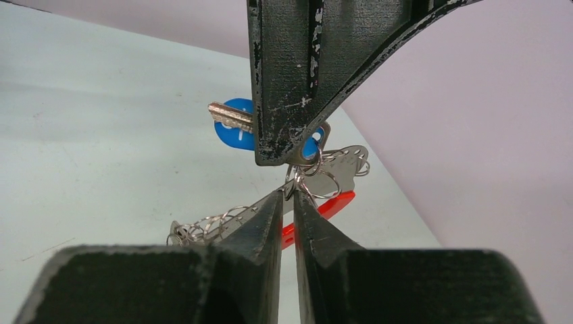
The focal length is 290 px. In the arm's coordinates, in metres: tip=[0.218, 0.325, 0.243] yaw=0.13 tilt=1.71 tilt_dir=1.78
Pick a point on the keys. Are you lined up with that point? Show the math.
Keys: at (233, 128)
Spot straight below the gripper: (287, 196)
Gap right in the picture ≈ -0.039 m
Gap up in the picture ≈ 0.004 m
Picture right, in the arm's axes = (cos(yaw), sin(yaw)) = (cos(0.13), sin(0.13)) = (0.992, 0.130)
Picture up, in the arm's axes = (-sin(yaw), cos(yaw)) = (-0.130, 0.992)
Move = gap right × picture right + gap up × picture up = -0.039 × (0.992, 0.130) + 0.004 × (-0.130, 0.992) = (-0.039, -0.001) m
New position = tip + move = (0.218, 0.325) + (-0.039, -0.001) = (0.179, 0.324) m
Distance to move = √((-0.039)² + (-0.001)²) = 0.039 m
Lined up (within 0.02 m)? 0.039 ≥ 0.02, so no
